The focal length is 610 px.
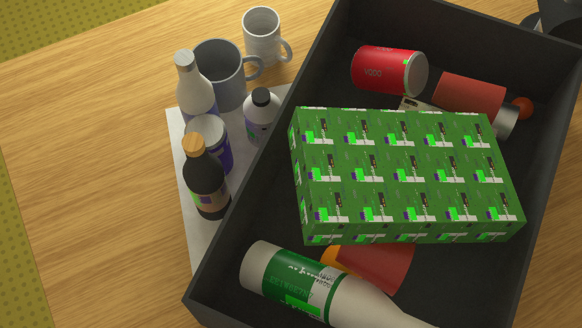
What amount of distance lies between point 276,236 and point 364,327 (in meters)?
0.25

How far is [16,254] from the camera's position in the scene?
6.067ft

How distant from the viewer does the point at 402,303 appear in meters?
0.95

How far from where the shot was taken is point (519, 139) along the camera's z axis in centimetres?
106.8

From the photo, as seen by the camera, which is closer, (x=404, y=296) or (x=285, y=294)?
(x=285, y=294)

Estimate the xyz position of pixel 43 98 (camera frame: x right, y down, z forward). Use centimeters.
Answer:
(-45.3, -12.0, 112.0)

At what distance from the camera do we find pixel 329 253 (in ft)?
3.00

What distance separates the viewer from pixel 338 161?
800 millimetres

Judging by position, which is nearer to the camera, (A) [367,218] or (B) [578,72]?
(A) [367,218]

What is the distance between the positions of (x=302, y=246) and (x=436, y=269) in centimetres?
21.7

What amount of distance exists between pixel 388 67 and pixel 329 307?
38.9 cm

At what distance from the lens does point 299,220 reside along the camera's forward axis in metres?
1.01

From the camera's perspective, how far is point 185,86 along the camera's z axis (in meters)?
0.92

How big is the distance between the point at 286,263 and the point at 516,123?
1.656 feet

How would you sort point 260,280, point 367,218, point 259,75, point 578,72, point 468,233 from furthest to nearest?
point 259,75 > point 578,72 > point 260,280 > point 468,233 > point 367,218

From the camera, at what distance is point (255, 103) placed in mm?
966

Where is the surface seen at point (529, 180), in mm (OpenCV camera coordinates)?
(384, 27, 985)
